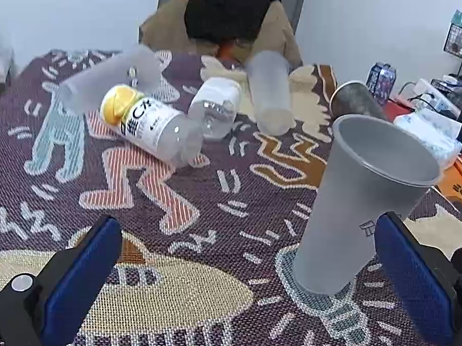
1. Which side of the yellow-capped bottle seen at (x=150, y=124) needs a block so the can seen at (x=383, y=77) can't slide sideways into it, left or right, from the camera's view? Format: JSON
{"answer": "right"}
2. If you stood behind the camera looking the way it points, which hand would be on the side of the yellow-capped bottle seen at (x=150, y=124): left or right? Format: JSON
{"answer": "left"}
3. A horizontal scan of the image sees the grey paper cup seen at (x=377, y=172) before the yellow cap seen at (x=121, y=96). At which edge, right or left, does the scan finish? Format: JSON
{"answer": "left"}
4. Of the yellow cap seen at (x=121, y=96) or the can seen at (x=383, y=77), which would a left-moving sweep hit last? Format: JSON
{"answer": "the yellow cap"}
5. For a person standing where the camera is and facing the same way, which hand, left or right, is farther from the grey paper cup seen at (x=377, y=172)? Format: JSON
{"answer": "left"}
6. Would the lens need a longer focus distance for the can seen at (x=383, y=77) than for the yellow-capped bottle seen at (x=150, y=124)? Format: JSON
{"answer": "yes"}
